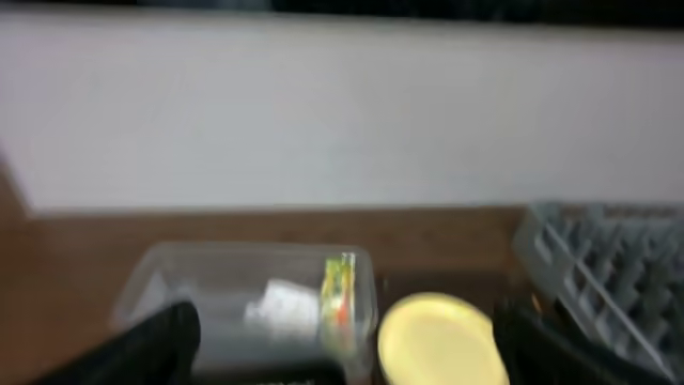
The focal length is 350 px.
Find the distance between the surface at (345, 96) and the camera.
Answer:
632mm
Compute the norm of the vector from the surface at (152, 101) to the surface at (93, 60).
Answer:
102mm
camera to the surface at (360, 97) distance pls
Answer:
636mm
What's nearer the camera in this picture, the surface at (577, 288) or the surface at (152, 101)?
Answer:
the surface at (577, 288)
Please tell me the depth of the surface at (301, 30) as seen from the camera.
Answer:
564mm
